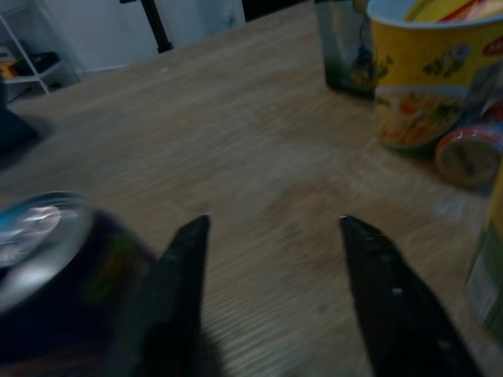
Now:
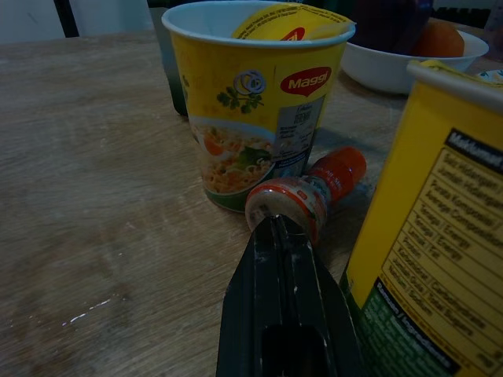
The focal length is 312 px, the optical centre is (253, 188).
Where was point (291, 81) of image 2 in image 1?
[492, 46]
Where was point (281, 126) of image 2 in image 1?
[475, 83]
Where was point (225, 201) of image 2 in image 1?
[409, 151]
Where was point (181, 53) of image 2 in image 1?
[393, 39]
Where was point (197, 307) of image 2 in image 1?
[414, 226]
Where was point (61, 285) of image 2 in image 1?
[306, 218]
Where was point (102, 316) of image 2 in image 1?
hidden
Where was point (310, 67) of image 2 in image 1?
out of view
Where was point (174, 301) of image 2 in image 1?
[394, 223]
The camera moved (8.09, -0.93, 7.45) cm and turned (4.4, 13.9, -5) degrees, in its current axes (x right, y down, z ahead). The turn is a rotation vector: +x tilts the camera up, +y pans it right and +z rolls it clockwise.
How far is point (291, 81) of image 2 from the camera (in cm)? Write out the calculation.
In image 1: (492, 46)
Lens distortion: small
Corrected for the turn = (492, 46) rotated by (-4.4, -13.9, 5) degrees = (393, 106)
Parallax in x = 393 - 291 = 102 px
Pixels from centre = 393 - 253 = 140 px
Depth = (focal length * move right - pixels from centre * move ahead) / parallax = (312 * 8.09 - 140 * 7.45) / 102 = (2524.08 - 1043) / 102 = 1481.08 / 102 = 14.5 cm
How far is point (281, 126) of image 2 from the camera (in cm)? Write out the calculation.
In image 1: (475, 83)
Lens distortion: small
Corrected for the turn = (475, 83) rotated by (-4.4, -13.9, 5) degrees = (379, 134)
Parallax in x = 379 - 281 = 98 px
Pixels from centre = 379 - 253 = 126 px
Depth = (focal length * move right - pixels from centre * move ahead) / parallax = (312 * 8.09 - 126 * 7.45) / 98 = (2524.08 - 938.7) / 98 = 1585.38 / 98 = 16.2 cm
